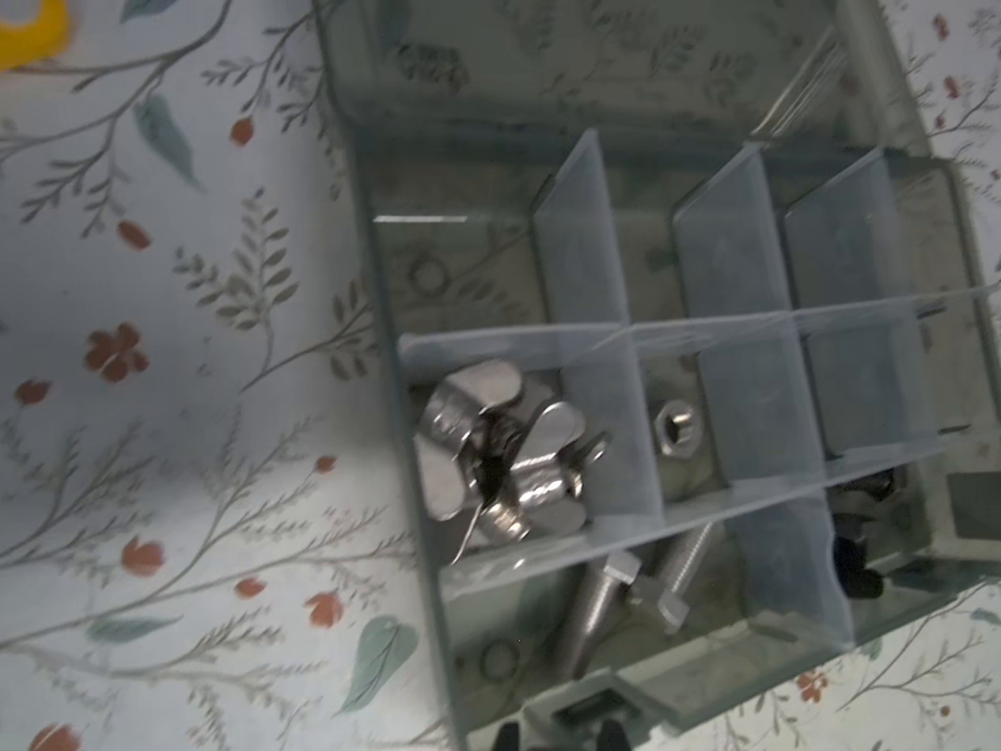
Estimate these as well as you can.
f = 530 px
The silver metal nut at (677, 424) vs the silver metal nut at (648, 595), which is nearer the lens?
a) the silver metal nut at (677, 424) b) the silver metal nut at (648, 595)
b)
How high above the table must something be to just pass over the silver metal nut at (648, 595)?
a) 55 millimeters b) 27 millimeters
b)
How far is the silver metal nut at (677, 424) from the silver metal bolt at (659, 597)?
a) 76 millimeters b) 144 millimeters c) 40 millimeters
a)
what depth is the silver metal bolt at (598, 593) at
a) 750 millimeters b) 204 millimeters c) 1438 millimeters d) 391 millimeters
b)
